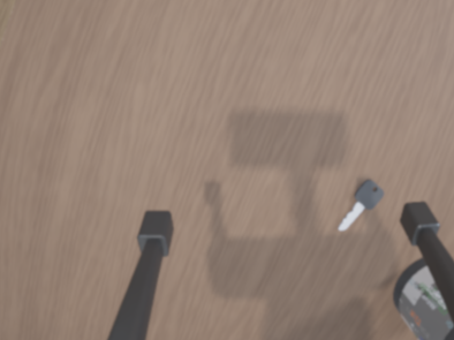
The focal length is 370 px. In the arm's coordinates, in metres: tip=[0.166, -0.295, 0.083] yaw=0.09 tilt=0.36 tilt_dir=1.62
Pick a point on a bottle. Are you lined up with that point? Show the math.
Bottle: at (439, 327)
Spot straight below the gripper: (265, 160)
Gap right in the image: about 0.112 m
Gap up in the image: about -0.103 m
Image right, in the arm's axes = (cos(yaw), sin(yaw)) = (cos(0.09), sin(0.09)) = (0.996, 0.090)
Image up, in the arm's axes = (-sin(yaw), cos(yaw)) = (-0.090, 0.996)
Move = gap right * image right + gap up * image up = 0.112 * (0.996, 0.090) + (-0.103) * (-0.090, 0.996) = (0.121, -0.093) m
Goal = tip + move = (0.166, -0.295) + (0.121, -0.093) = (0.287, -0.388) m
Distance to move = sqrt(0.121^2 + (-0.093)^2) = 0.153 m
Lined up (within 0.02 m)? 0.153 >= 0.02, so no
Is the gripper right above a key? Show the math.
Key: at (363, 201)
Spot straight below the gripper: (265, 160)
Gap right in the image: about 0.072 m
Gap up in the image: about -0.032 m
Image right, in the arm's axes = (cos(yaw), sin(yaw)) = (cos(0.09), sin(0.09)) = (0.996, 0.090)
Image up, in the arm's axes = (-sin(yaw), cos(yaw)) = (-0.090, 0.996)
Move = gap right * image right + gap up * image up = 0.072 * (0.996, 0.090) + (-0.032) * (-0.090, 0.996) = (0.075, -0.025) m
Goal = tip + move = (0.166, -0.295) + (0.075, -0.025) = (0.241, -0.320) m
Distance to move = sqrt(0.075^2 + (-0.025)^2) = 0.079 m
Lined up (within 0.02 m)? 0.079 >= 0.02, so no
